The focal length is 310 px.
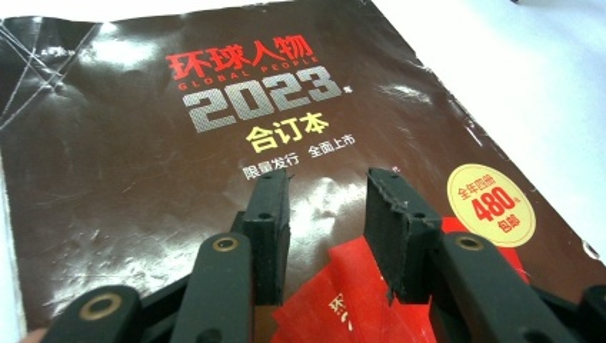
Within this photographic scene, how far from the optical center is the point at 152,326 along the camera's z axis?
0.202ft

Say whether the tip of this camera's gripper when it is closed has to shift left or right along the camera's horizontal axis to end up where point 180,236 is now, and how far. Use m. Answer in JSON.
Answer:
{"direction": "left", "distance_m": 0.054}

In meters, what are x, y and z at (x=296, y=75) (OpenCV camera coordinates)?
(-0.004, -0.052, 0.166)

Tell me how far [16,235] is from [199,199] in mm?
57

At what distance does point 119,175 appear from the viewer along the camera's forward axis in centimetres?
11.7

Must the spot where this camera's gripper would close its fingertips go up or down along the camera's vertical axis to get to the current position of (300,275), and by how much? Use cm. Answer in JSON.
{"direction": "down", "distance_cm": 3.0}

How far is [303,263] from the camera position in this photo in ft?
0.381

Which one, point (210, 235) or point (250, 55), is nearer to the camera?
point (210, 235)

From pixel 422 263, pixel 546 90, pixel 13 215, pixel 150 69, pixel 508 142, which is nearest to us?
pixel 422 263

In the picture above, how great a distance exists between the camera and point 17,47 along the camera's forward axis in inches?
5.18

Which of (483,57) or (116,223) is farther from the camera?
(483,57)

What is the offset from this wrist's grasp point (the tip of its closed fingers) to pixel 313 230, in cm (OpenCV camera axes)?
(-0.5, 1.6, 1.0)

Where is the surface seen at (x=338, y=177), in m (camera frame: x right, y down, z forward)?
(0.016, 0.003, 0.139)

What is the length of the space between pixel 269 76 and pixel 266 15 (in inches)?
2.02

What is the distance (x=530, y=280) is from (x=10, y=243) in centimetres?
19.6

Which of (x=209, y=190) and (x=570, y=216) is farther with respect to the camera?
(x=570, y=216)

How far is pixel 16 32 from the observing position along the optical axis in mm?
135

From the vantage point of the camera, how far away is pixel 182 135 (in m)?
0.133

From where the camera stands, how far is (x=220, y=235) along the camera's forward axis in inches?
2.81

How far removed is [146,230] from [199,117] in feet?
0.179

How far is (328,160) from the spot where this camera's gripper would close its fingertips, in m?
0.032

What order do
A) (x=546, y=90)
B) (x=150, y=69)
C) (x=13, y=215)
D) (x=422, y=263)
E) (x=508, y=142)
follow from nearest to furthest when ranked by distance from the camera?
1. (x=422, y=263)
2. (x=13, y=215)
3. (x=150, y=69)
4. (x=508, y=142)
5. (x=546, y=90)

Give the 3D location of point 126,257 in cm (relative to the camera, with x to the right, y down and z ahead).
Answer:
(-6.0, 2.9, 10.4)

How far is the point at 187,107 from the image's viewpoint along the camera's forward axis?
0.140 m

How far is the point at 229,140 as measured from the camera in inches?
5.37

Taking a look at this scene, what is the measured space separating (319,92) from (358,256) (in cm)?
8.7

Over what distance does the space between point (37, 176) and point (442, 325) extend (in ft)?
0.442
